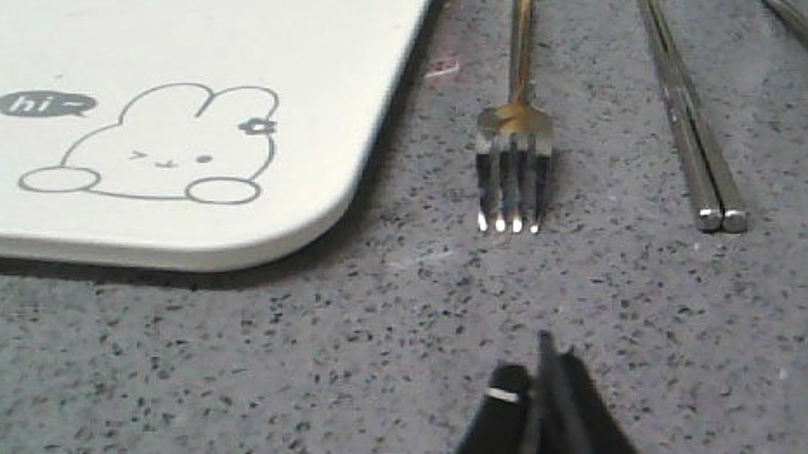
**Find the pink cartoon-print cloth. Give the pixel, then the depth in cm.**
I can't see the pink cartoon-print cloth here.

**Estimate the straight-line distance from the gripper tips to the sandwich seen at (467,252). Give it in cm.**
This image doesn't seem to have a sandwich in it.

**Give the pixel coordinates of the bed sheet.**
I don't see the bed sheet anywhere in the frame.

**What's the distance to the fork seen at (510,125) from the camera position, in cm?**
26 centimetres

